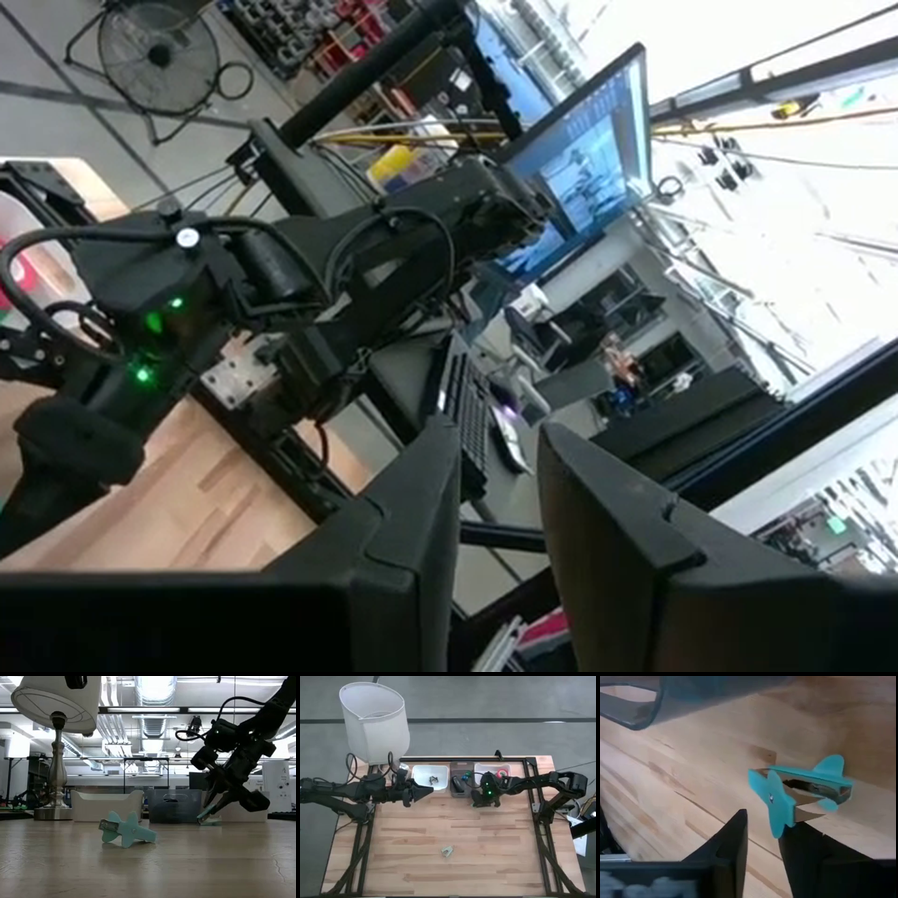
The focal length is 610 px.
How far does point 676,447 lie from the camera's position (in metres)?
3.554

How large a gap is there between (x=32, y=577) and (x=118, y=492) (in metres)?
0.556

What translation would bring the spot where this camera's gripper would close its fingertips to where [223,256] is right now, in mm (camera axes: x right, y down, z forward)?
(-162, -74, 299)

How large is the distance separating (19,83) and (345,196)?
2203mm

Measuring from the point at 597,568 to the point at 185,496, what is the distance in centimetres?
58.0

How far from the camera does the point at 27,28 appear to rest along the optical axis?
2737 mm

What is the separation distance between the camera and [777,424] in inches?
24.81

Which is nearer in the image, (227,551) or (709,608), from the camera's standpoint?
(709,608)

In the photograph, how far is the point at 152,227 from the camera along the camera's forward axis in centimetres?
37.7

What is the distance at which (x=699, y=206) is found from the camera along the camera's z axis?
187.72 inches

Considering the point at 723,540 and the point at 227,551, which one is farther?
the point at 227,551

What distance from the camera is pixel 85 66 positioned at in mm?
2942

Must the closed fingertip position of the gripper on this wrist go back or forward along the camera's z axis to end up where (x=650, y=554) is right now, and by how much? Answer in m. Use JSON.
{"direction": "back", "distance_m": 0.048}

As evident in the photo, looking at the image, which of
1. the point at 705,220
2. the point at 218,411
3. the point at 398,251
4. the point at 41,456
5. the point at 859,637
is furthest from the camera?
the point at 705,220

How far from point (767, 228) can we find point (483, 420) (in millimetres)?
4274

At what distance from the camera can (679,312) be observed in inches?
189.35

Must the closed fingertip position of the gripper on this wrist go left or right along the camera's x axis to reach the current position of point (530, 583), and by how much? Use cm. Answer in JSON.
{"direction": "right", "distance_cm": 8.7}

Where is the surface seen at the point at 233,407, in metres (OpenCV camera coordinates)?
(-0.246, 0.082, 0.685)

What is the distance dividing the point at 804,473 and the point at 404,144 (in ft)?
10.719

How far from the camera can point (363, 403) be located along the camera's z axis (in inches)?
39.37

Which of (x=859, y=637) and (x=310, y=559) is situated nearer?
(x=859, y=637)

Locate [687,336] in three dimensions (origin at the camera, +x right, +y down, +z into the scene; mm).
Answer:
(1885, 8, 4801)

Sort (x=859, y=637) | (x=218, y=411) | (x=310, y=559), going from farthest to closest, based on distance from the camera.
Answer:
(x=218, y=411), (x=310, y=559), (x=859, y=637)

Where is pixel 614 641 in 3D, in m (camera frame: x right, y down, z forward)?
(0.019, 0.036, 0.071)

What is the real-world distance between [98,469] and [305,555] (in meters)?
0.346

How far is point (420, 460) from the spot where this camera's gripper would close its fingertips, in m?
0.026

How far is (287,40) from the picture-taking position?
4120 mm
